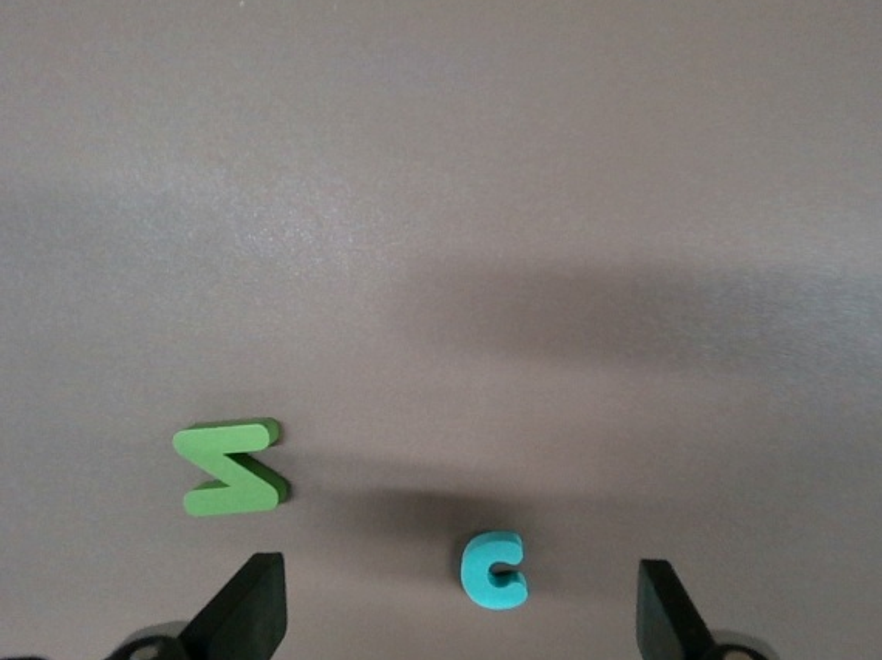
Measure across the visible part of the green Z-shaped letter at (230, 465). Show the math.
True size ≈ 3.0 cm
Opposite edges: (227, 423), (235, 512)
Size in pixels = √((235 - 227)² + (512 - 423)²) = 89 px
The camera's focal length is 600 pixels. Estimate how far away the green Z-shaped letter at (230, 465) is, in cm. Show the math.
Depth = focal length × true size / size in pixels = 600 × 3.0 / 89 = 20.2 cm
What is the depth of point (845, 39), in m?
0.185
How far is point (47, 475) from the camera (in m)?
0.201
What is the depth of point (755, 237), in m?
0.193
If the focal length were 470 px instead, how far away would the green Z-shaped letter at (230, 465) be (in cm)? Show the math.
Depth = focal length × true size / size in pixels = 470 × 3.0 / 89 = 15.8 cm
